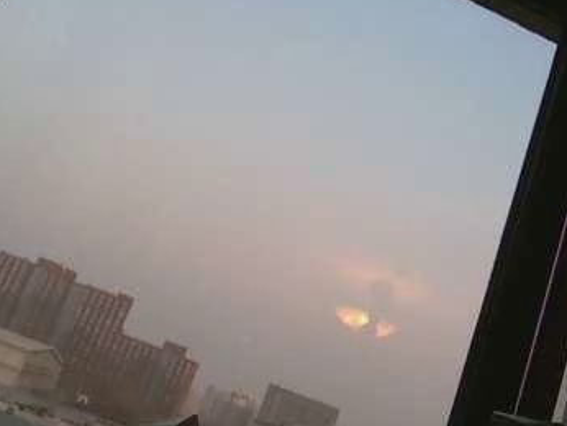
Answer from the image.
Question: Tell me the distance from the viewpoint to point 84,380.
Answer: Point 84,380 sits about 31.7 in away.

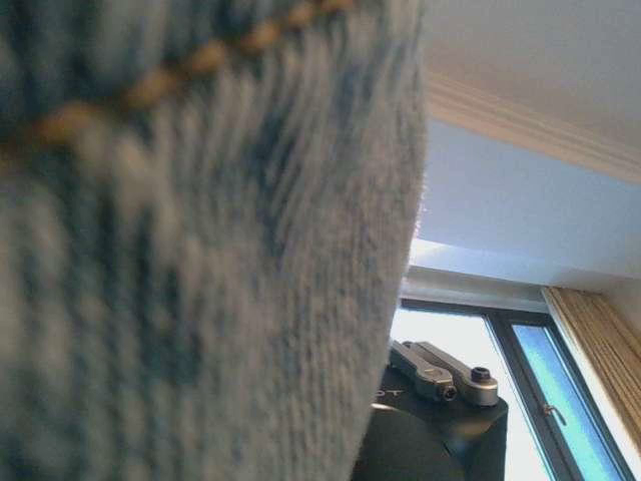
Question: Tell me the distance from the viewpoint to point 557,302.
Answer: Point 557,302 sits about 95.5 in away.

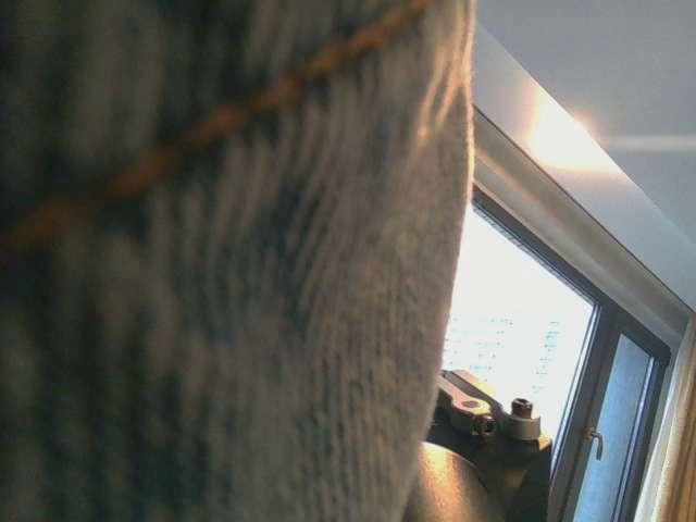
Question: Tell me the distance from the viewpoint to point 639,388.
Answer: Point 639,388 sits about 82.1 in away.

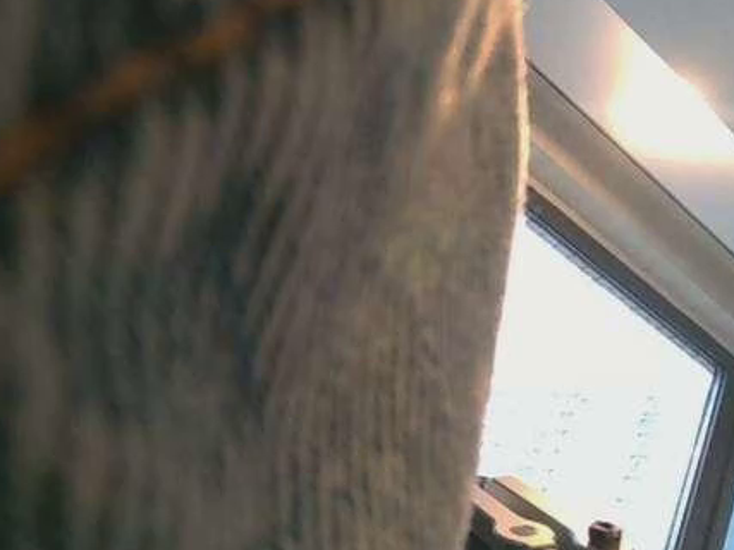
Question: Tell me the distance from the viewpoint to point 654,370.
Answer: Point 654,370 sits about 81.3 in away.

